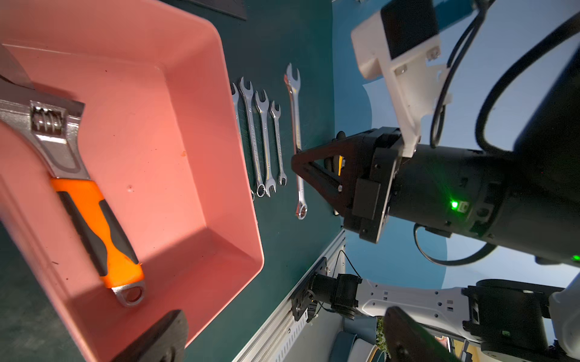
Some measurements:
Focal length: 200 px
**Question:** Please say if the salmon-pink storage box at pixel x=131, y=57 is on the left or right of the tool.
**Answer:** left

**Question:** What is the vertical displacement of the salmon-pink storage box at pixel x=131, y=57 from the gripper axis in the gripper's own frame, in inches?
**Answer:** 4.1 up

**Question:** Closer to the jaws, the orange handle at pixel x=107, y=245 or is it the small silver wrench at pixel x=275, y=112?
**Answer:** orange handle

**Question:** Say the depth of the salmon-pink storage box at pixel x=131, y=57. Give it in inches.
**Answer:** 7.2

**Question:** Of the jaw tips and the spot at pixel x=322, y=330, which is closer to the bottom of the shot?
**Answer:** the spot at pixel x=322, y=330

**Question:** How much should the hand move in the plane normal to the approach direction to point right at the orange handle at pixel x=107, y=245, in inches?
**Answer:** 6.0 left / 1.2 down

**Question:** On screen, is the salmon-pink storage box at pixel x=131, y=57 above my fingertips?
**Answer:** yes

